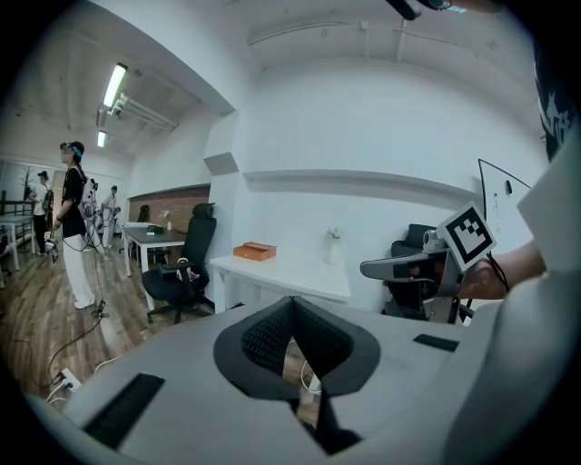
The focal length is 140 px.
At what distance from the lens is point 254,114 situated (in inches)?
48.72

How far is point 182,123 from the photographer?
1916 millimetres

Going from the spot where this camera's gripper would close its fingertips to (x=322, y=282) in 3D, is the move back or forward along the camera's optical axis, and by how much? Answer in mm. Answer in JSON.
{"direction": "forward", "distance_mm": 568}

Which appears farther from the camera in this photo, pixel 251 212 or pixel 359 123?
pixel 251 212

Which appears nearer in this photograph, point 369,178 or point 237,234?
point 369,178

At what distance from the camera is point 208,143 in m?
1.214

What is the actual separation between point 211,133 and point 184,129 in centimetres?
156.4

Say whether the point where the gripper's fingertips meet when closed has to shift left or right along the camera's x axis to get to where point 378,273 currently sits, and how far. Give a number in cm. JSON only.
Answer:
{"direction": "right", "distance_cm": 12.3}

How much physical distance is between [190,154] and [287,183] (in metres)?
1.739

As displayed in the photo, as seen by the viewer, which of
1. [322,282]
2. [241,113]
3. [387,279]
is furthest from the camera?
[241,113]

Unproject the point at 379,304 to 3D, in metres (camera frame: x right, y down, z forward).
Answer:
(0.784, 0.650, 1.010)

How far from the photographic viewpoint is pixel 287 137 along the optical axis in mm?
1120

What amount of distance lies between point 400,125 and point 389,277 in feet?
4.556

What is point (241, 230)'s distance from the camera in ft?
4.571

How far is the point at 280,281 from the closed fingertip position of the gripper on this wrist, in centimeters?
56.6

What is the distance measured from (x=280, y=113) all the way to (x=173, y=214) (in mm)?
2303

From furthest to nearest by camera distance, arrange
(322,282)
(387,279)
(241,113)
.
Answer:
(241,113) > (322,282) > (387,279)

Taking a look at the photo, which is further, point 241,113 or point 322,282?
point 241,113

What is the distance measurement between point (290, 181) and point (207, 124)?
1729mm

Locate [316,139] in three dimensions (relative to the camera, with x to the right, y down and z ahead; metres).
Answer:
(0.220, -0.787, 1.033)

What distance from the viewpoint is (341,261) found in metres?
1.128

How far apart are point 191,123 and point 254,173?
6.909 feet

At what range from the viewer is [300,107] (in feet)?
3.523

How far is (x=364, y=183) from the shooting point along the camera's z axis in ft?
3.493

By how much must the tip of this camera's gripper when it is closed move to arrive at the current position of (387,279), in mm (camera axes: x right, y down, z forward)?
(132, 16, 59)

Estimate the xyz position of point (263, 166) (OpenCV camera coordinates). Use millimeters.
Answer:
(-248, -603, 1193)

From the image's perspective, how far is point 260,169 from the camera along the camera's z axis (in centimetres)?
120.6
